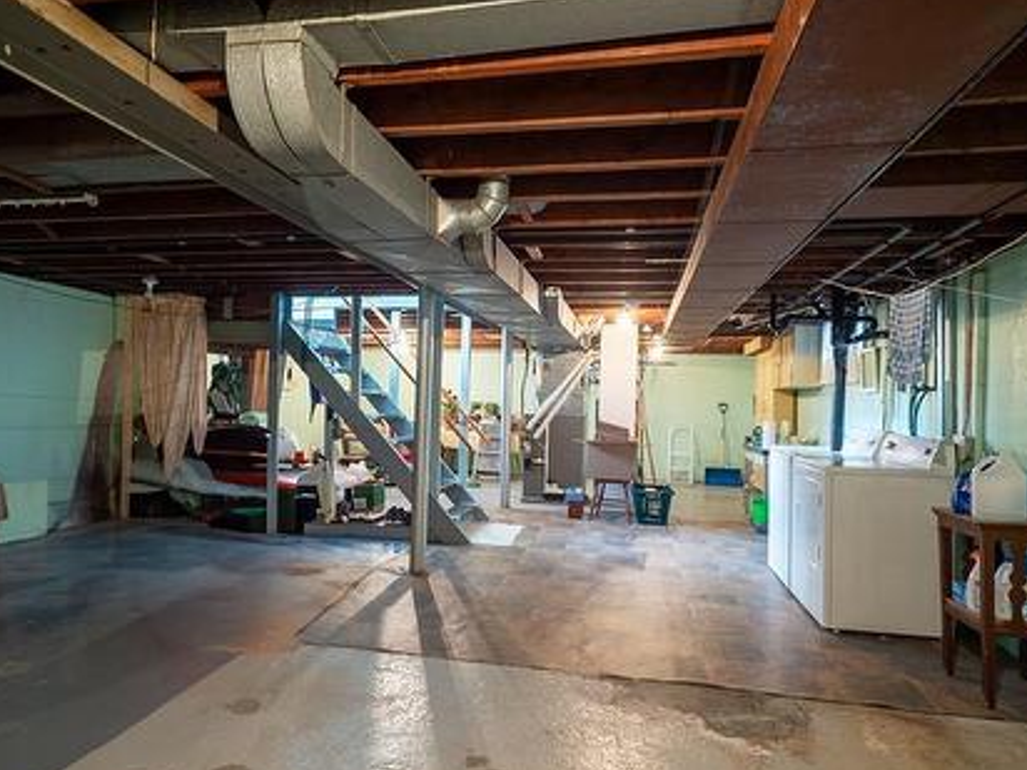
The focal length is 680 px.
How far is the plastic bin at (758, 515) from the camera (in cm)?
637.1
